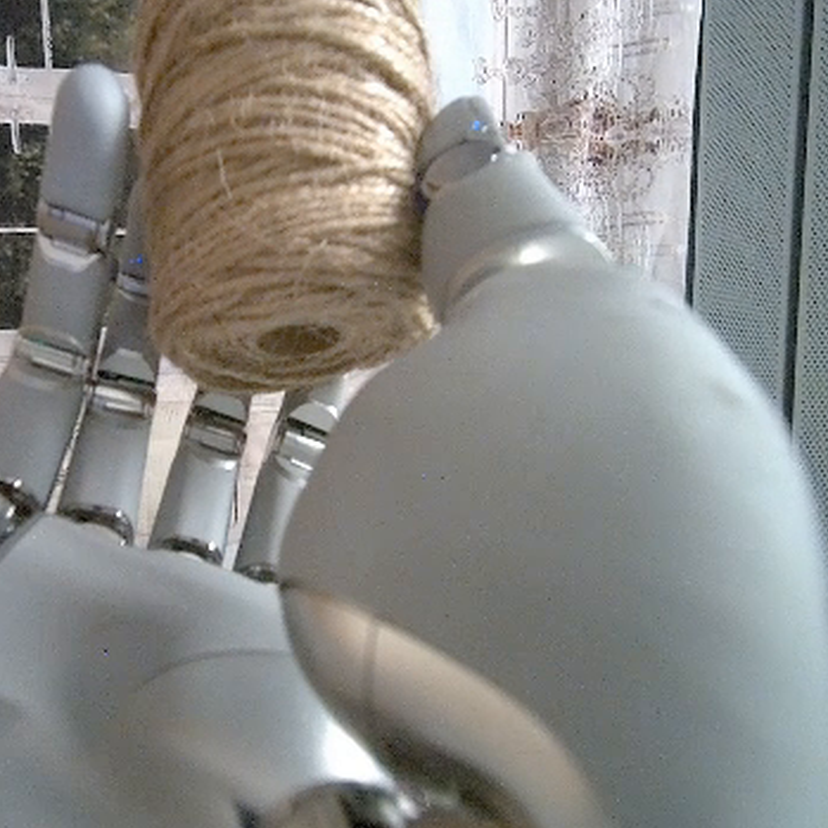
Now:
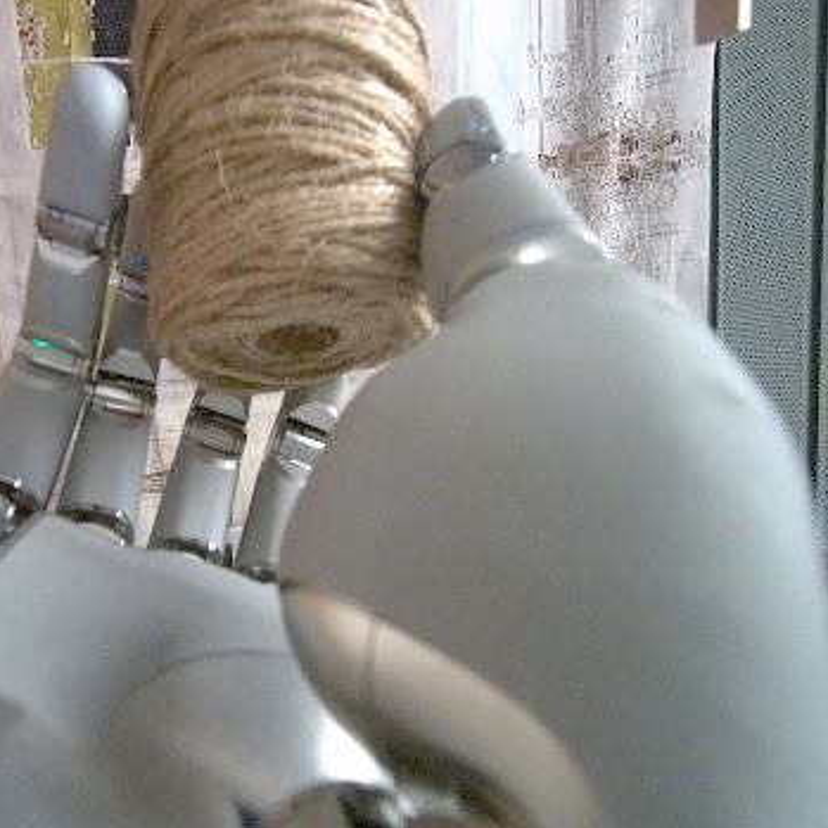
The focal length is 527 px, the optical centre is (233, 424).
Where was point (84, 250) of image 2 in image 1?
moved
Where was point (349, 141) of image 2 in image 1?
moved
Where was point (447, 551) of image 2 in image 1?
moved
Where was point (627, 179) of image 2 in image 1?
[600, 159]
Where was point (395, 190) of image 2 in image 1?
moved
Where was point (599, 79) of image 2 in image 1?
[571, 38]
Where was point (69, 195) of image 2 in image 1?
moved
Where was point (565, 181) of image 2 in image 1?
[531, 155]
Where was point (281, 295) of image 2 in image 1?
moved
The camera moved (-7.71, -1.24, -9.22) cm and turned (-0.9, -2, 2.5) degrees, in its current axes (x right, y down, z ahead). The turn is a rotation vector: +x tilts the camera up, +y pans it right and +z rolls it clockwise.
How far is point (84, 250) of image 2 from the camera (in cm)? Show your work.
Same point in image 1: it moved, so can't triangulate
Depth ≈ 10.4 cm
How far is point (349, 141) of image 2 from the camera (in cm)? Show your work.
Same point in image 1: it moved, so can't triangulate
Depth ≈ 9.0 cm
